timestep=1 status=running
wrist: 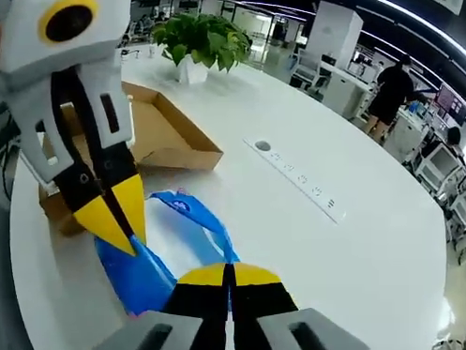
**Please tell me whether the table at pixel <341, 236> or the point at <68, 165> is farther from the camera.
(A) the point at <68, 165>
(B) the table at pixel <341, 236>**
(B)

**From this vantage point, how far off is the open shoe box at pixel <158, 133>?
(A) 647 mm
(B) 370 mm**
(B)

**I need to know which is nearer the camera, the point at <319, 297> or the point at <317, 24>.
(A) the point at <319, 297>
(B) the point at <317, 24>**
(A)

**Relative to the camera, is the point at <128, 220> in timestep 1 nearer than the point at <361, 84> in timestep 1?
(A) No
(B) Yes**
(B)

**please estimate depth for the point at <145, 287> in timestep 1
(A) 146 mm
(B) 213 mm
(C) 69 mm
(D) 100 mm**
(D)

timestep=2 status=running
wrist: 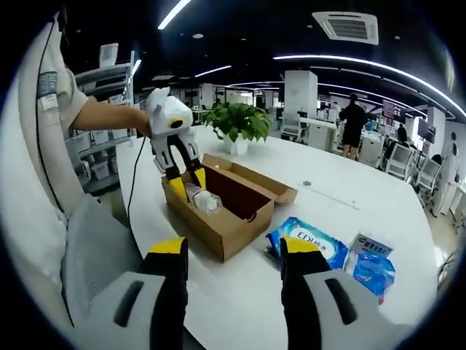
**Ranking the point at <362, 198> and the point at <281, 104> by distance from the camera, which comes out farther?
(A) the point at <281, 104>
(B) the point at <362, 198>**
(A)

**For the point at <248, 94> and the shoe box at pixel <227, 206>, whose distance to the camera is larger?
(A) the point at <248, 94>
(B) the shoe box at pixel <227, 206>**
(A)

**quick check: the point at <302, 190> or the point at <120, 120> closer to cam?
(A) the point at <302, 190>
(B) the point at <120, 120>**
(B)

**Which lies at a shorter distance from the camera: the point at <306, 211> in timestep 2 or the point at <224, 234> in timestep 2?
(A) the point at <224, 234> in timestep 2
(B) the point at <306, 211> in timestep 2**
(A)

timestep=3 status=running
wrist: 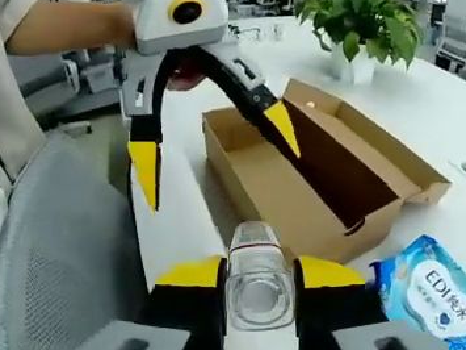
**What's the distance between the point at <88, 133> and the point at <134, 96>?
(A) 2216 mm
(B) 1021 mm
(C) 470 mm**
(A)

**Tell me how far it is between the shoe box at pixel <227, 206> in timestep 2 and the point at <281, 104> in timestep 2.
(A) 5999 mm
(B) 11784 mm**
(A)

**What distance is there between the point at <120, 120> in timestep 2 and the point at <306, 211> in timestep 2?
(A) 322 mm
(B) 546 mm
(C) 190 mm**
(B)

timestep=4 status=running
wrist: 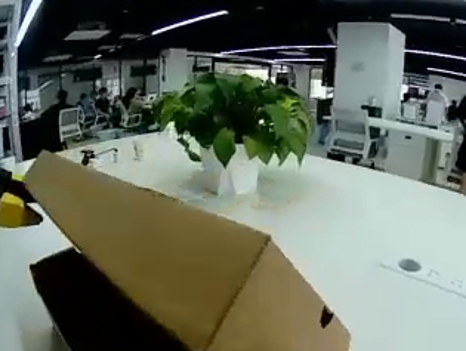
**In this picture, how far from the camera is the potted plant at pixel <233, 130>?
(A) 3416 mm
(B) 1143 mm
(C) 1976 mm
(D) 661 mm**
(D)

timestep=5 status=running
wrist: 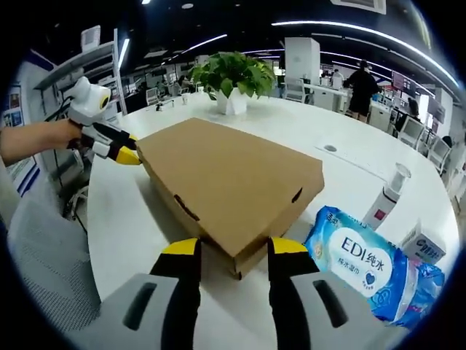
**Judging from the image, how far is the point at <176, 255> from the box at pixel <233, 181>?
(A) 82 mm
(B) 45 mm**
(A)

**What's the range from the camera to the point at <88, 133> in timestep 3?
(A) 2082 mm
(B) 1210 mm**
(A)

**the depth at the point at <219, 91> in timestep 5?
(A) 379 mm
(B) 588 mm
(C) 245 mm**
(B)

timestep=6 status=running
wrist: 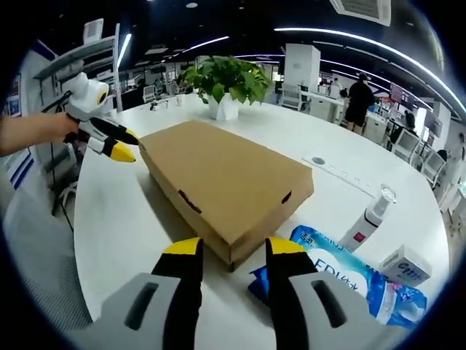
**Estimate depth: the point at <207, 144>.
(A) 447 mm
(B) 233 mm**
(B)

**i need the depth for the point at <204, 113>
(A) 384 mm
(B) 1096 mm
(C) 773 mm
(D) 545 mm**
(C)

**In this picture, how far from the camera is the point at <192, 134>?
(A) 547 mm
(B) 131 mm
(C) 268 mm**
(C)

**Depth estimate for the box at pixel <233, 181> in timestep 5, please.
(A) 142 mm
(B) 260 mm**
(A)

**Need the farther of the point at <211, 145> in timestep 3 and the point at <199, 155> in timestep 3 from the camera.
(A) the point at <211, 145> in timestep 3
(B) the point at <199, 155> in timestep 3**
(B)

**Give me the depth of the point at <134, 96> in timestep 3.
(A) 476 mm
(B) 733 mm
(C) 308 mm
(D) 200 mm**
(D)

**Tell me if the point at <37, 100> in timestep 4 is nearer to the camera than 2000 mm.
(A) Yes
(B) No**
(B)

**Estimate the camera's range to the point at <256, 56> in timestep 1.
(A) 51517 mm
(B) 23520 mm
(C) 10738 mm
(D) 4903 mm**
(D)

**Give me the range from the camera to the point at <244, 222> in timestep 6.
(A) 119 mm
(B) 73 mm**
(A)

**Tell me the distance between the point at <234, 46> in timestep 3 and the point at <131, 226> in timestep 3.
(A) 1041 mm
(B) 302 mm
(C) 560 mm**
(B)

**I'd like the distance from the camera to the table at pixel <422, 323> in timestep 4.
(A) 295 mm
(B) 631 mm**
(A)

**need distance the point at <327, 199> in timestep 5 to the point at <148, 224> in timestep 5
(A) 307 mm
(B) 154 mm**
(A)

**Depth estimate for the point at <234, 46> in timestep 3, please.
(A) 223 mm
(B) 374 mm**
(A)

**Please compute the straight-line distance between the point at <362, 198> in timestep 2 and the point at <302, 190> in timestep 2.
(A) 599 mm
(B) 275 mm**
(B)

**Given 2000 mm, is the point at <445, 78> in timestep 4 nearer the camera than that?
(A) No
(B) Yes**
(A)

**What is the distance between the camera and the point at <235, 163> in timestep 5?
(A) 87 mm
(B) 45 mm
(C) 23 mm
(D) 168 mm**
(D)

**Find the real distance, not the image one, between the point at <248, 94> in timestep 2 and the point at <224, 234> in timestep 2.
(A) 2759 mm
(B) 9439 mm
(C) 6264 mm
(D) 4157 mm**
(C)

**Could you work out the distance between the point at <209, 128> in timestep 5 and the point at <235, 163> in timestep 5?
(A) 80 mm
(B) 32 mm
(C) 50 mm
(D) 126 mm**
(D)

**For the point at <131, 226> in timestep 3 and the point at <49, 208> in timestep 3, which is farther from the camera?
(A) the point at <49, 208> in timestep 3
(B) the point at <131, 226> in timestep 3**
(B)

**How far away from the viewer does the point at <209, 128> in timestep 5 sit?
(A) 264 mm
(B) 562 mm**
(A)

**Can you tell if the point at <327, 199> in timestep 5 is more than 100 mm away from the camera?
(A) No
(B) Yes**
(B)

